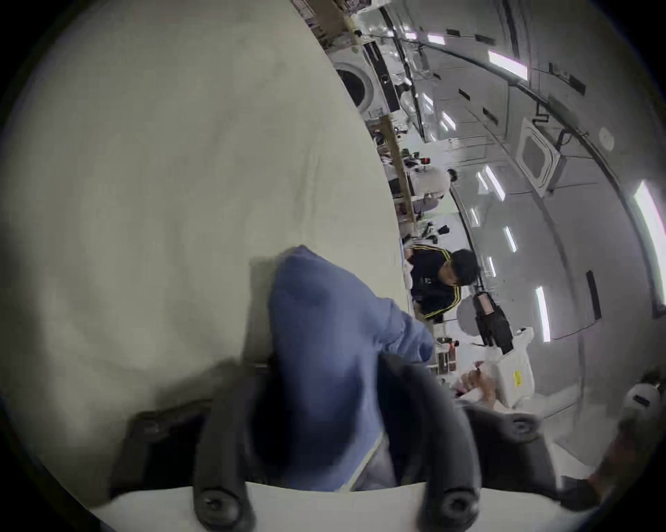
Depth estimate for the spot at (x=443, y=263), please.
Around 115.6 cm.
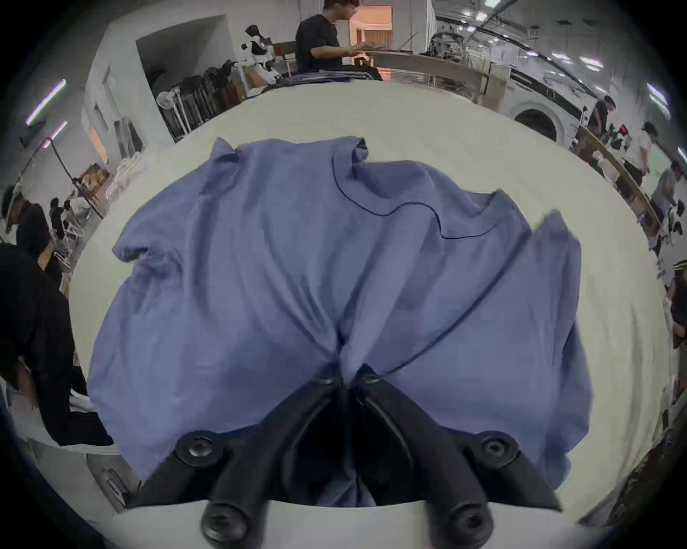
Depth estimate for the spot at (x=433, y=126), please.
Around 27.0 cm.
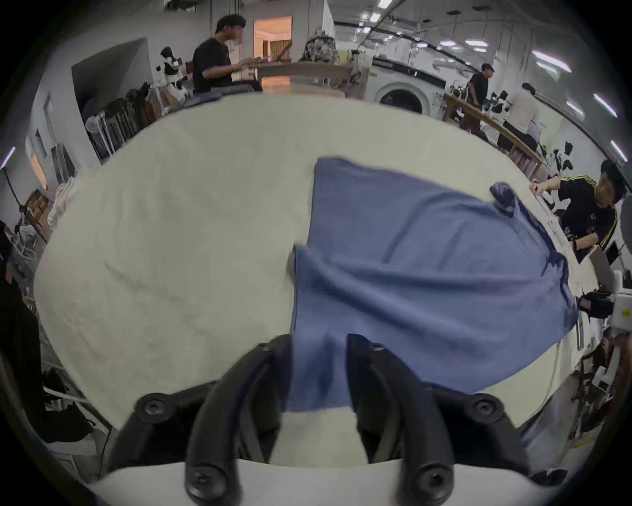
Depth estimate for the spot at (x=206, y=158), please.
Around 30.0 cm.
